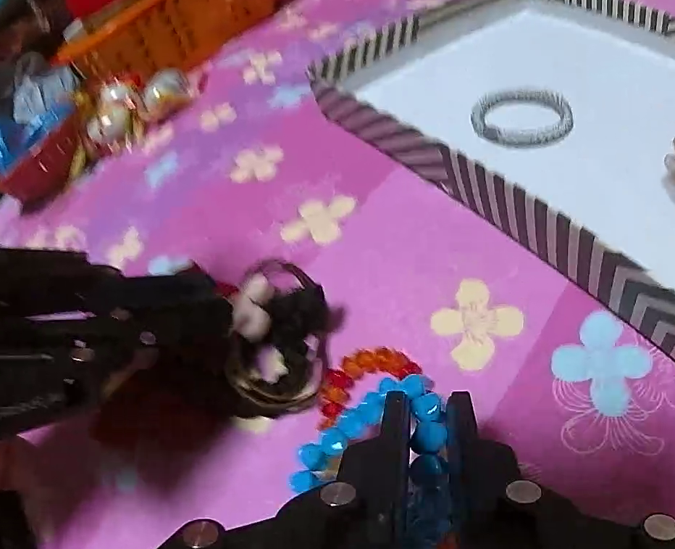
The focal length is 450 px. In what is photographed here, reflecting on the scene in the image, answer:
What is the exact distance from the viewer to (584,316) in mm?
156

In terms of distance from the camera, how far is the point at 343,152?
0.28 meters

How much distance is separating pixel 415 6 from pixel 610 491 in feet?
1.56

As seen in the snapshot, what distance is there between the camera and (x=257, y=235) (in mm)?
254

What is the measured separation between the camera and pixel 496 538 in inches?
2.51

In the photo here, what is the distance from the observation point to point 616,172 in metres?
0.19

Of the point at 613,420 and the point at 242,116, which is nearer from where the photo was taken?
the point at 613,420

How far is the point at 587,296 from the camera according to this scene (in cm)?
16.0

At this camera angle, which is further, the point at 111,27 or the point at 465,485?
the point at 111,27

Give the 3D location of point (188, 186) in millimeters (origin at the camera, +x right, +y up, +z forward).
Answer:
(-114, 66, 321)

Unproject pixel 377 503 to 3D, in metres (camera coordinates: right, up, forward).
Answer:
(0.006, -0.042, 0.075)

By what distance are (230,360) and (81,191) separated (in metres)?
0.35

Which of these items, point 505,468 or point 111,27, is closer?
point 505,468

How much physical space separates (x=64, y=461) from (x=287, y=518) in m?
0.21

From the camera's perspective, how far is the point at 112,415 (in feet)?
0.69

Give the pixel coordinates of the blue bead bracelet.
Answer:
[421, 422]

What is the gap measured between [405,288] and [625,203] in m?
0.11

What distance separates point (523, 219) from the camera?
0.548 feet
